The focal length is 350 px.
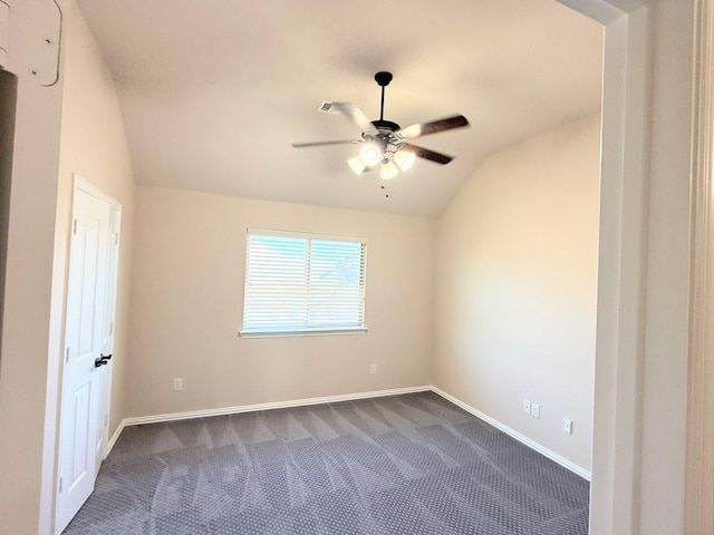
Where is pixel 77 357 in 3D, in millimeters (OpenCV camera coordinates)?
(-1782, 573, 2207)

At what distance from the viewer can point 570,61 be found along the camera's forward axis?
7.41 feet

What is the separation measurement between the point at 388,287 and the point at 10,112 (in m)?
4.40

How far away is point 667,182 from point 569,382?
2925 mm

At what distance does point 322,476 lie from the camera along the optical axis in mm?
2771

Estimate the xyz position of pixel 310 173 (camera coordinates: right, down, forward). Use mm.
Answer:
(-504, -1025, 3764)

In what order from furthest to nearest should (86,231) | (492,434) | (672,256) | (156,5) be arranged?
(492,434) > (86,231) > (156,5) > (672,256)

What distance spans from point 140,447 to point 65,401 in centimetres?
136

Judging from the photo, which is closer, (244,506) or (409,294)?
(244,506)

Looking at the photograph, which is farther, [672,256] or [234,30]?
[234,30]

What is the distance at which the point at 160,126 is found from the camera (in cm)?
300

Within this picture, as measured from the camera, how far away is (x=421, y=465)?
117 inches

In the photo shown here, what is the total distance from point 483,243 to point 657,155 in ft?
11.5

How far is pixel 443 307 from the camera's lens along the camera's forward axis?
4738 mm

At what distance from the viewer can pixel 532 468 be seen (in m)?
2.96

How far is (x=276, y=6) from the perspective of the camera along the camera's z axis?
1.87 m

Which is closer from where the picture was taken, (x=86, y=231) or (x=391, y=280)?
(x=86, y=231)

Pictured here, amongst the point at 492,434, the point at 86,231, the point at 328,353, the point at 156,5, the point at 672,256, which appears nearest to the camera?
the point at 672,256

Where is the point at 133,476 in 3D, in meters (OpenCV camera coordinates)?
(-1.73, 1.62, 2.68)

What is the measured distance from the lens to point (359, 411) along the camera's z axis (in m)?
4.07

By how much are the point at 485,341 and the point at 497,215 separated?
1.43 metres

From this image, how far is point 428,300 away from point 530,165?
7.27 feet

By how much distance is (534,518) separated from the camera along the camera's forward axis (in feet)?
7.74
